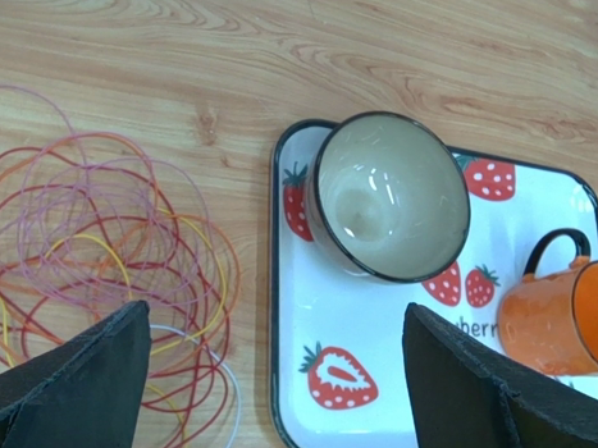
> Find the distance between the spot at (12, 39) and the camera. Answer in cm.
Along the camera's viewing axis, the spot at (12, 39) is 39.0 centimetres out.
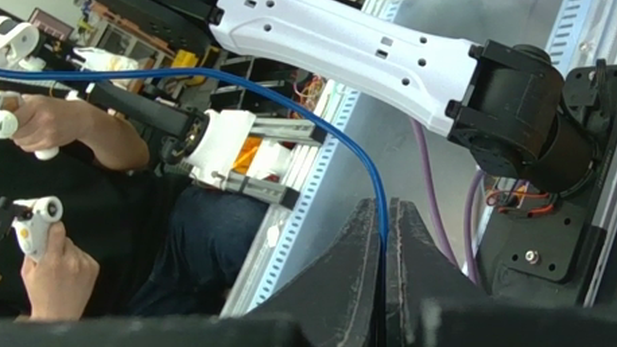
> Find the distance between the spot at (130, 178) and the camera. Answer in cm.
Along the camera's viewing axis, the spot at (130, 178) is 125.1 centimetres out.
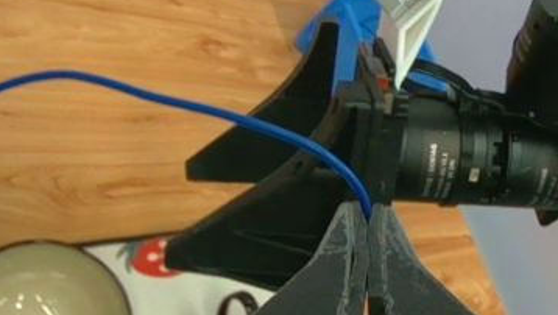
> Find the distance between the spot at (497, 64) and the camera. Answer in cm.
Along the camera's viewing axis, the spot at (497, 64) is 102.8 centimetres out.
